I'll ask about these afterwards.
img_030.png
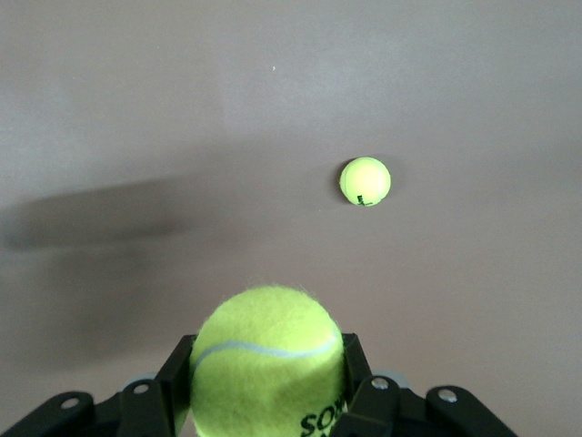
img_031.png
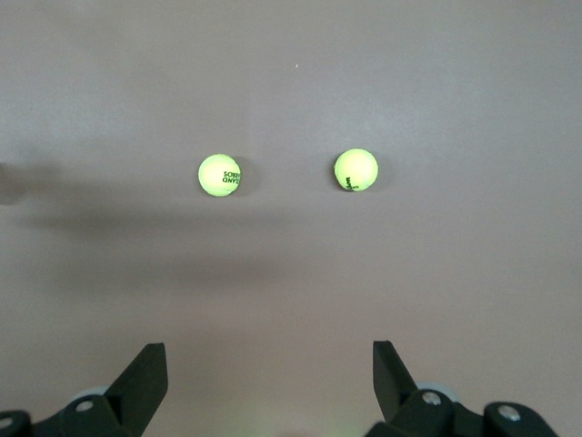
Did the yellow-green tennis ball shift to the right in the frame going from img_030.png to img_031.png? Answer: no
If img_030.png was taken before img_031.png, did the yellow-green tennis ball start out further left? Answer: no
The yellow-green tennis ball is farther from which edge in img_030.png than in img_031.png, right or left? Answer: left
